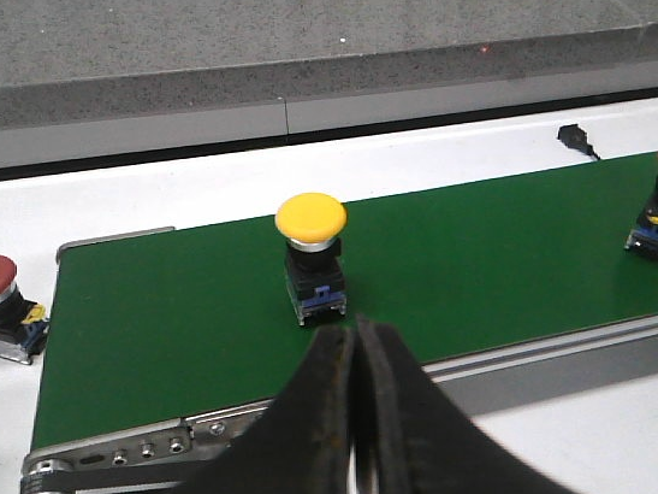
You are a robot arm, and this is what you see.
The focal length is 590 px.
Q1. Depth to pixel (99, 225), please. Reply in plain English.
A1. Somewhere near 0.527 m.

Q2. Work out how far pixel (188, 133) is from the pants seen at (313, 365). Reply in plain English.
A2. No pants in view, so I can't say.

Q3. Give the pixel coordinates of a white bench.
A3. (182, 195)

